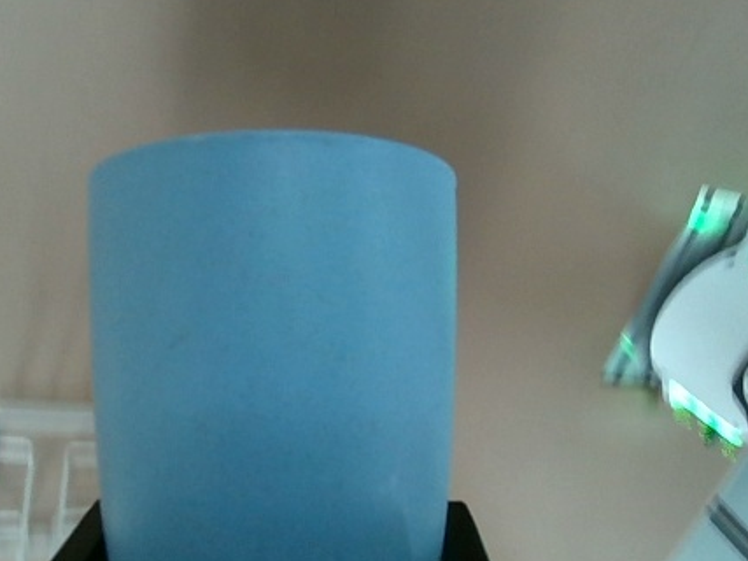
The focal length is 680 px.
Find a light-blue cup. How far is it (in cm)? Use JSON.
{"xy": [274, 269], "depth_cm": 10.3}
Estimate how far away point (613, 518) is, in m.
0.74
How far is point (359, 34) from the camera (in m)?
0.41
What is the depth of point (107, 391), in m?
0.12
